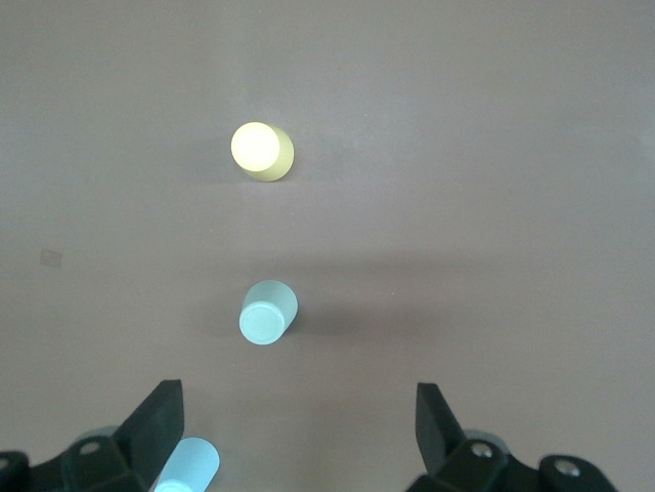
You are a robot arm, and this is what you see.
Guess how far the surface at 78,99 is from the lens. -> 53.4 cm
Is the surface at 303,287 in excess of 70 cm from the lens? -> No
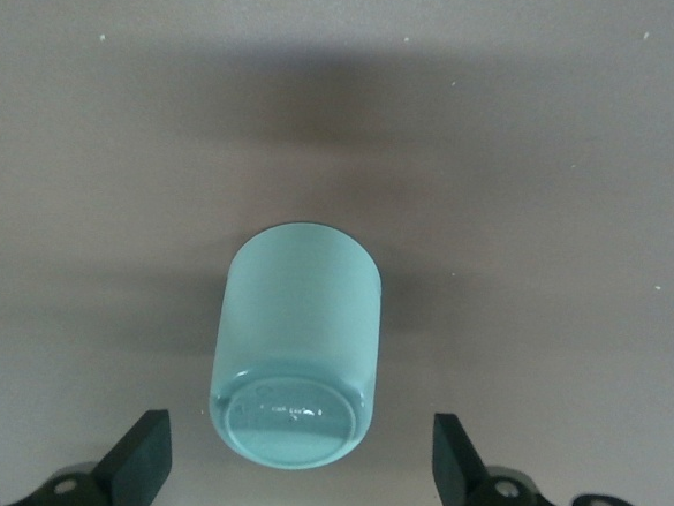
Guess how far the surface at 437,21 is from the lens. -> 16.6 cm
Is the surface at 164,239 in excess of 10 cm from the lens? -> Yes
